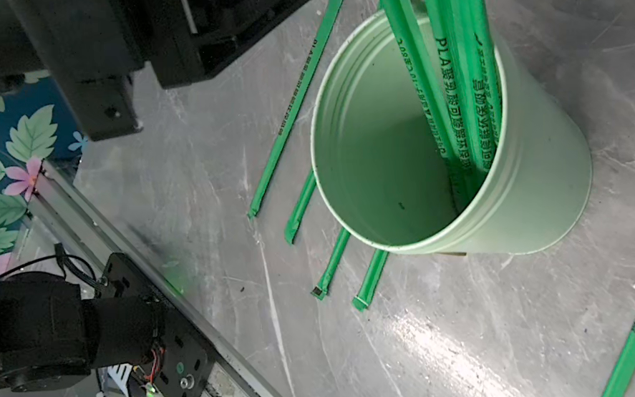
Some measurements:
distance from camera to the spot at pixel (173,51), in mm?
163 millimetres.
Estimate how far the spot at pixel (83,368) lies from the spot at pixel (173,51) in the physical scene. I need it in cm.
41.9 centimetres.
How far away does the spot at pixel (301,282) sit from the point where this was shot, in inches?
17.7 inches.
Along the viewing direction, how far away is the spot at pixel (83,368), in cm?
50.3 centimetres.
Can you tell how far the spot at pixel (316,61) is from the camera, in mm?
466 millimetres.
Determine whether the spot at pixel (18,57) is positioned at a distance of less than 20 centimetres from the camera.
Yes.
